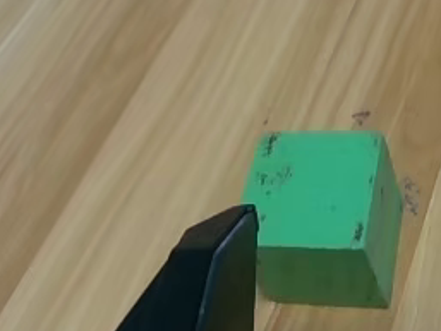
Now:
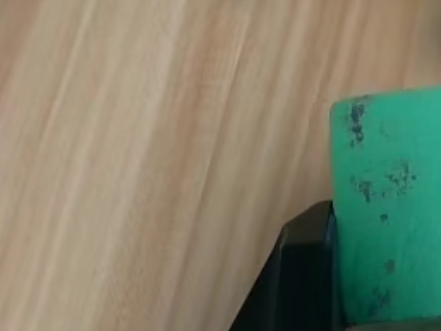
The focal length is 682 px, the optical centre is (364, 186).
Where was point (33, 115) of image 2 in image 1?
out of view
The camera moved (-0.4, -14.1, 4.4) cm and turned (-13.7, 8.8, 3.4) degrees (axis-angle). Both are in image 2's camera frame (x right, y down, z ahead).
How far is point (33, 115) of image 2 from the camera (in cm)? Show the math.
In image 1: out of view, so can't triangulate
Depth by eye ≈ 23.1 cm
